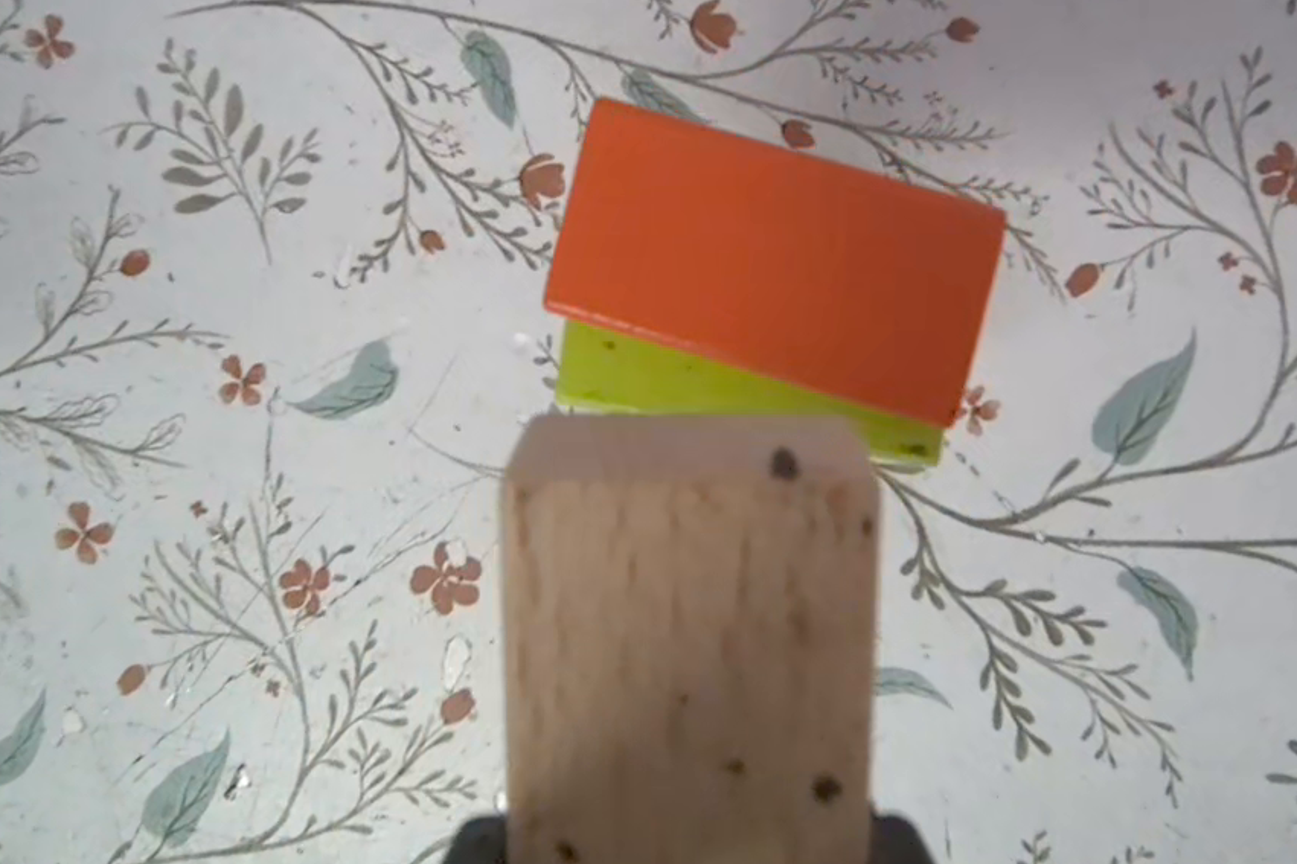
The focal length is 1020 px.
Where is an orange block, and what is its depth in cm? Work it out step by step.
Pixel: (765, 259)
Edge pixels: (567, 203), (982, 321)
Apparent span = √((982 − 567)² + (321 − 203)²) = 431 px
Physical span ≈ 5.8 cm
Distance from the camera = focal length × physical span ÷ apparent span = 1020 × 5.8 ÷ 431 = 13.7 cm
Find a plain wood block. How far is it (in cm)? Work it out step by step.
Pixel: (694, 552)
Edge pixels: (509, 789), (866, 789)
Apparent span = 866 − 509 = 357 px
Physical span ≈ 2.8 cm
Distance from the camera = focal length × physical span ÷ apparent span = 1020 × 2.8 ÷ 357 = 8.0 cm
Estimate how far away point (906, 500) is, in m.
0.242
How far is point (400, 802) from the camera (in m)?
0.251
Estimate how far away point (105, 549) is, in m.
0.256
